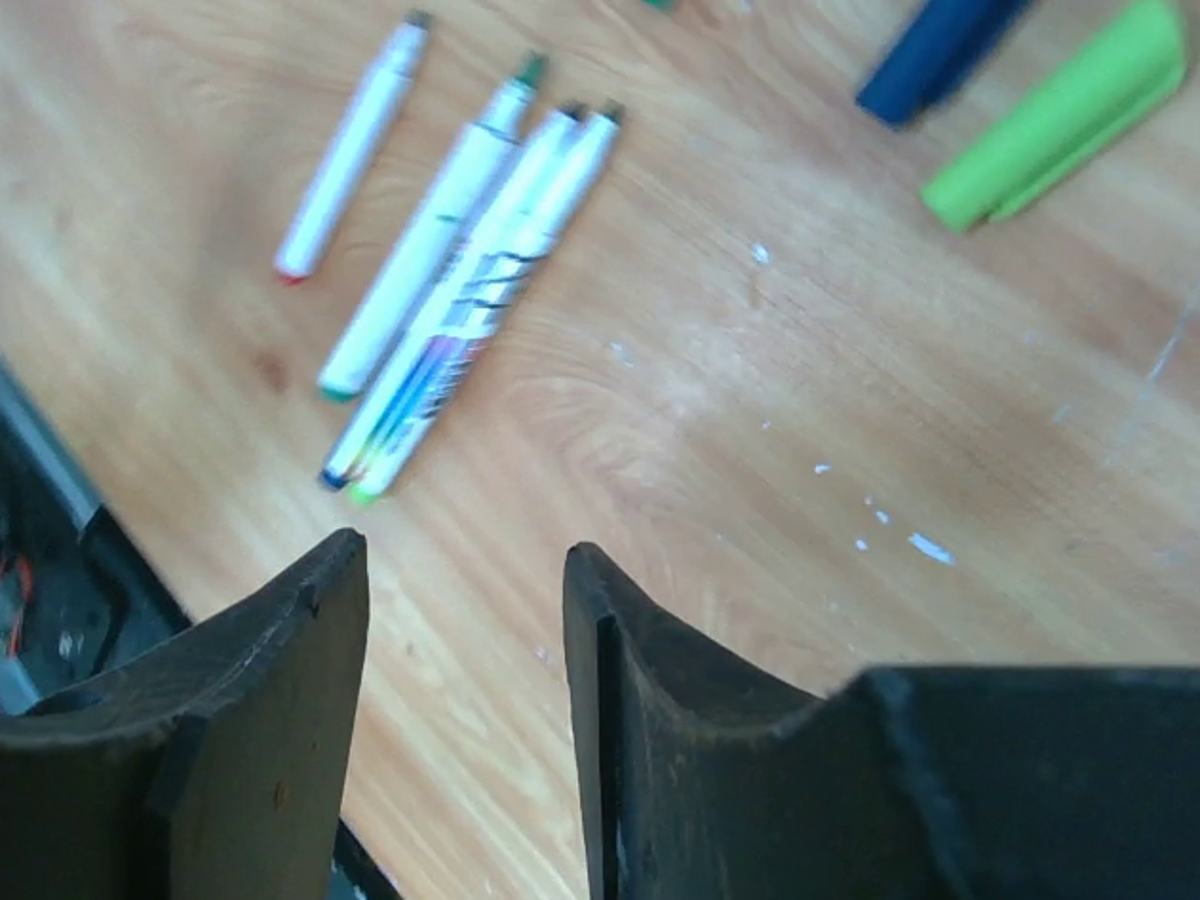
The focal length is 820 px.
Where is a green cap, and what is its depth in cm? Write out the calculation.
Position in the image: (1100, 94)
Opposite edges: (1036, 88), (1092, 153)
Size in the image = √((1092 - 1036)² + (153 - 88)²) = 86 px
Real size ≈ 1.5 cm
Depth = focal length × real size / size in the image = 820 × 1.5 / 86 = 14.3 cm
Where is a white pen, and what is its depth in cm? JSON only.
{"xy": [478, 156], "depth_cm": 20.0}
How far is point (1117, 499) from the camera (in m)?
0.15
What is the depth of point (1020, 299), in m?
0.15
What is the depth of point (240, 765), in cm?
8.0
